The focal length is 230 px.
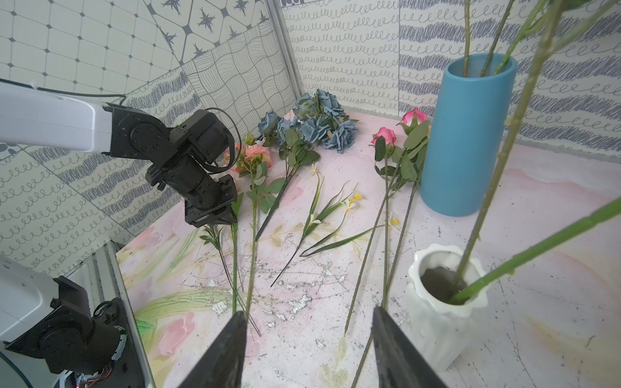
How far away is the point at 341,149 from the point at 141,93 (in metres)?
0.498

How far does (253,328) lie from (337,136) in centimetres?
41.1

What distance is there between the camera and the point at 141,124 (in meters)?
0.284

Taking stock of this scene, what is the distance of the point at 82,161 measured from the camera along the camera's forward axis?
1.648 feet

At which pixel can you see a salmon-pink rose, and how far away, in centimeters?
(265,154), 59.1 centimeters

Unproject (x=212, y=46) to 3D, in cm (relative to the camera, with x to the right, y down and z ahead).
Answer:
(-26.9, -37.7, 61.3)

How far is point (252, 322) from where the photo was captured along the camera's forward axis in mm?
362

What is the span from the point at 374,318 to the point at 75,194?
0.710m

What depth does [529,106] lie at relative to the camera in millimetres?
440

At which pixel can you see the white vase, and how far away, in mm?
[441,306], 156 mm

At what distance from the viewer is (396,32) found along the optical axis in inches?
20.31

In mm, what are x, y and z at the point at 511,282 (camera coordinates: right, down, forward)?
(269, 110, 312)

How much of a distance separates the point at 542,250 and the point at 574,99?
467 millimetres

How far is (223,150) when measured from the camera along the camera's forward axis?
1.253ft

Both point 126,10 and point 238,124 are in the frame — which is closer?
point 126,10

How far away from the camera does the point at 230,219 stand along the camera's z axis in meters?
0.461

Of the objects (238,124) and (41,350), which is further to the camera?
(238,124)

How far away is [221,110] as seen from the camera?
0.687 m

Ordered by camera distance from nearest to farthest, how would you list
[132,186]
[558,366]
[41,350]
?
[558,366], [41,350], [132,186]
